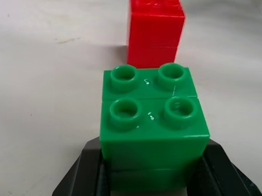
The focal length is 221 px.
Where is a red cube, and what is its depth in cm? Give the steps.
Position in the image: (155, 28)
Endpoints: (128, 30), (181, 32)
Size in the image = sqrt((181 - 128)^2 + (32 - 30)^2) = 53 px
Actual size: about 2.9 cm
Depth = focal length * actual size / size in the image = 221 * 2.9 / 53 = 12.1 cm
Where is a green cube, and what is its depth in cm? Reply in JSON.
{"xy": [153, 122], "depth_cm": 7.1}
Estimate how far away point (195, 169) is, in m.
0.08
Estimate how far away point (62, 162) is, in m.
0.09
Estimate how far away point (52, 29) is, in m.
0.16
